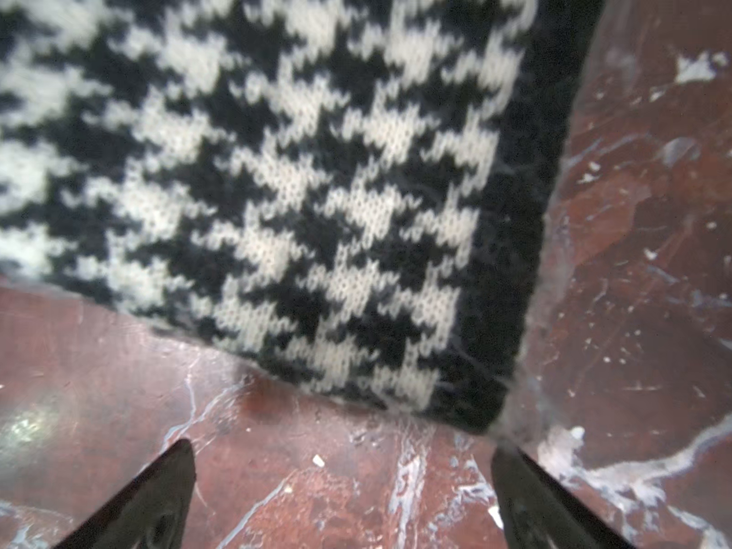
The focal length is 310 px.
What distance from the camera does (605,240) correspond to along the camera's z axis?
0.11 meters

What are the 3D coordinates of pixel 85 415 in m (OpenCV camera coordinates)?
(-0.109, 0.051, 0.110)

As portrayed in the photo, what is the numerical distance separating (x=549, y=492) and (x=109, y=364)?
5.64 inches

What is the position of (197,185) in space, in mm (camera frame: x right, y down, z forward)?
(-49, -24, 84)

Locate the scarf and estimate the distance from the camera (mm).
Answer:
[292,190], 89 mm

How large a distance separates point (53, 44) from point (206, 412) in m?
0.11

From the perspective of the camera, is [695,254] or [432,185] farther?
[695,254]

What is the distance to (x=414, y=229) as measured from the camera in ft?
0.32

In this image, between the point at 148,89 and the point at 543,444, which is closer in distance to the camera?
the point at 148,89

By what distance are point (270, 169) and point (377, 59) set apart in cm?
4.1

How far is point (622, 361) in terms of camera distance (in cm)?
12.0

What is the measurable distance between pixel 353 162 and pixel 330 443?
9.6 cm

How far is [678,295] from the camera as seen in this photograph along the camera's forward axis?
0.12 m

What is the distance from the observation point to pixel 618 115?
4.18 inches

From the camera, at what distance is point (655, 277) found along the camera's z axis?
11.6 centimetres

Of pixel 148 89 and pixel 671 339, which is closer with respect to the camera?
pixel 148 89

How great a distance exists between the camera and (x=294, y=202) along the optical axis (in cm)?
9.0

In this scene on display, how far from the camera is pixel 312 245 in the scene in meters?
0.09
